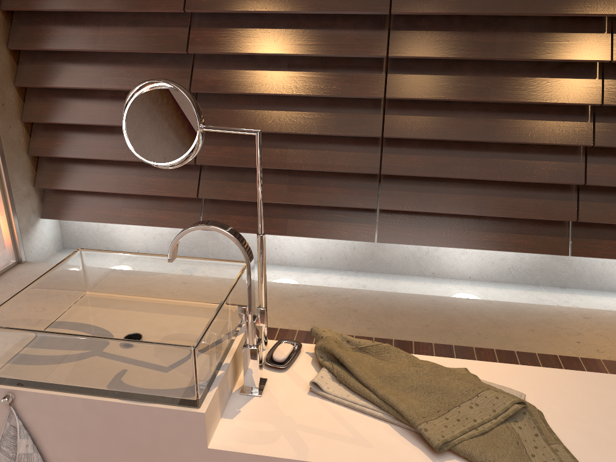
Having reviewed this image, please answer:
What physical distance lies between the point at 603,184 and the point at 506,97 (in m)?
0.63

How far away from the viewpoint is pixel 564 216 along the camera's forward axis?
2.65 metres

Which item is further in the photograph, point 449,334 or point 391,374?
point 449,334

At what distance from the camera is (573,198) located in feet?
8.71

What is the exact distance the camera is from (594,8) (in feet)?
7.55

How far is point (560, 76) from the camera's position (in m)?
2.47

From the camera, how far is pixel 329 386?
42.6 inches

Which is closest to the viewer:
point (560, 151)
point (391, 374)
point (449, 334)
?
point (391, 374)

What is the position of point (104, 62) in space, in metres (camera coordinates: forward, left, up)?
(2.80, 1.06, 0.88)

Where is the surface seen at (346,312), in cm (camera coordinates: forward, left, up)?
(256, -19, -39)

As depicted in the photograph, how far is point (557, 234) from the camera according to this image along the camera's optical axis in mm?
2732

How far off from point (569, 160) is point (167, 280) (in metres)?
2.15

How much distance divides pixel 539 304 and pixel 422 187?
2.69ft

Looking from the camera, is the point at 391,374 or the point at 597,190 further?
the point at 597,190

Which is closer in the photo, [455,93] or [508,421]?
[508,421]

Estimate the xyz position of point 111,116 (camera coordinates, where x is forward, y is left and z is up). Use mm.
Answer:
(2850, 1049, 612)

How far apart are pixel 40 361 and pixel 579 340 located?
221 cm

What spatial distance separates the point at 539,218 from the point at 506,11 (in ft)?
3.27

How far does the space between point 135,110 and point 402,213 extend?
195cm

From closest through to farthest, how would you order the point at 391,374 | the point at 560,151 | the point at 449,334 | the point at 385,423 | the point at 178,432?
the point at 178,432 < the point at 385,423 < the point at 391,374 < the point at 449,334 < the point at 560,151

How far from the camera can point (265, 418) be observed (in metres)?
1.01

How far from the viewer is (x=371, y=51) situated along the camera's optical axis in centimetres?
251

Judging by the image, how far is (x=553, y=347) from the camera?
2302 millimetres
